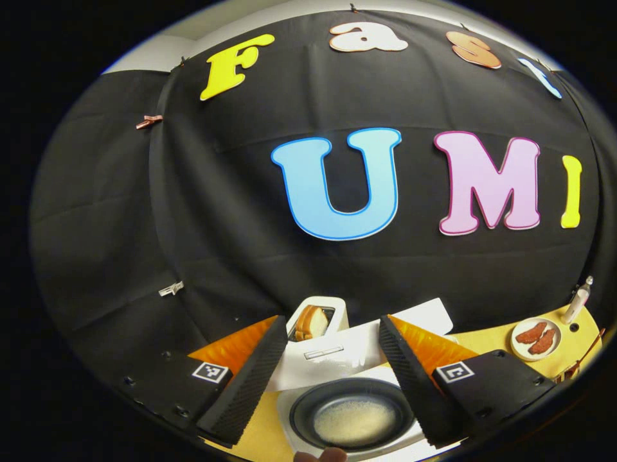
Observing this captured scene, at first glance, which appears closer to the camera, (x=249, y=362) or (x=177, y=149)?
(x=249, y=362)

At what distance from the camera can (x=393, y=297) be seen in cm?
52.0

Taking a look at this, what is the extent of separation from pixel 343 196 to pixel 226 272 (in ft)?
1.508

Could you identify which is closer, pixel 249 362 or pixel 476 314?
pixel 249 362

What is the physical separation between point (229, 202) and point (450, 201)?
1.935ft

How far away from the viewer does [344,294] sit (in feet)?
1.841

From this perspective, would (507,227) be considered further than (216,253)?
No

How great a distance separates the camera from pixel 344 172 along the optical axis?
0.471 meters

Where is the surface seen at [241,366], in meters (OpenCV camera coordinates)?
(-0.038, 0.080, 0.081)

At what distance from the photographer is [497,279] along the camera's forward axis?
0.395m

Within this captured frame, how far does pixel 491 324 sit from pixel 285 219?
2.667 ft

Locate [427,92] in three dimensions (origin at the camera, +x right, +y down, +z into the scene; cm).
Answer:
(28.5, -40.7, 33.9)

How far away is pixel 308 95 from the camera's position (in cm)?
43.1

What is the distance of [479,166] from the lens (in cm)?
35.5

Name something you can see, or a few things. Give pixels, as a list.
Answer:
- open inner pot [355,417]

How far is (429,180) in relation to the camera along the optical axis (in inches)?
16.37

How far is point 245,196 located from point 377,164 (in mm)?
363

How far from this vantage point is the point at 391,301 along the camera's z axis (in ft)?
1.719
